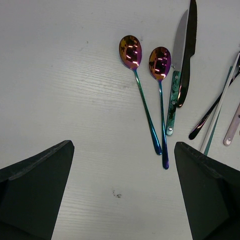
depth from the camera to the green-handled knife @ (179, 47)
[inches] 13.6 in
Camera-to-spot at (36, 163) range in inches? 3.9 in
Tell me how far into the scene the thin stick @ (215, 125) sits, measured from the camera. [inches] 13.3 in
